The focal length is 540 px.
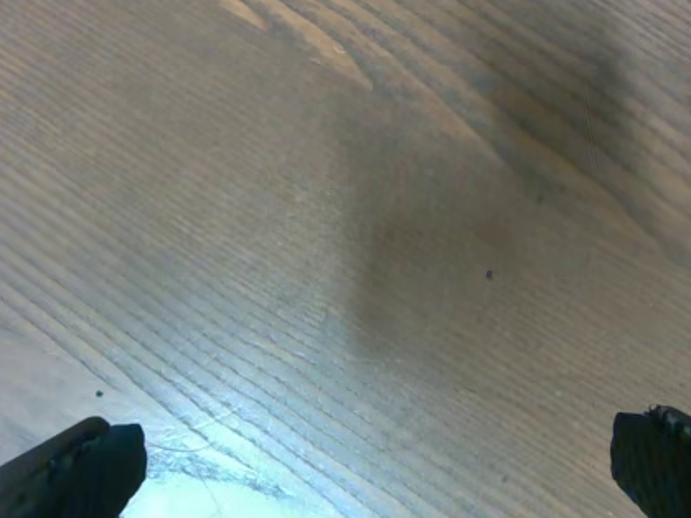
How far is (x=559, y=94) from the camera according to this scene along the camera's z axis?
0.257 metres

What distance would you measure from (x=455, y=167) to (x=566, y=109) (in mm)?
63

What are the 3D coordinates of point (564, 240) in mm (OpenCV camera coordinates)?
(104, -9, 249)

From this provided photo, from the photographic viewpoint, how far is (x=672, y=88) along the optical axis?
257mm

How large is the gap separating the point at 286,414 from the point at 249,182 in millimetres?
107

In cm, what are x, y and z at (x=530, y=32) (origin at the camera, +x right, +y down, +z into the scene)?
(9.2, -11.3, 26.1)

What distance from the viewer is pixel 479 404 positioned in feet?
0.786

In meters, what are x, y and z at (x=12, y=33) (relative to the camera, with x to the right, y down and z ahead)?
(-0.158, -0.107, 0.262)

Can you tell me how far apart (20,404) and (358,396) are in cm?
14.9

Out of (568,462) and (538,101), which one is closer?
(568,462)

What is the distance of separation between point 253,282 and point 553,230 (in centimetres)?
14.3

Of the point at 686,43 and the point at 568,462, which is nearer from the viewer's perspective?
the point at 568,462

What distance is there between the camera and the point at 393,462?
237 mm

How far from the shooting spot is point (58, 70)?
0.260 metres

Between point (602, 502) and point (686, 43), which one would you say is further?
point (686, 43)

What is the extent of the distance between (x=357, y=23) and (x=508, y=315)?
0.159 metres

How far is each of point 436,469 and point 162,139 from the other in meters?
0.197

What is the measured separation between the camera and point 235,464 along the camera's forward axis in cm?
23.8

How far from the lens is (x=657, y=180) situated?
25.1 centimetres

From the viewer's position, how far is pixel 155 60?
26.0 centimetres

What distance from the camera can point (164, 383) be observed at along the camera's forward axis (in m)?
0.242
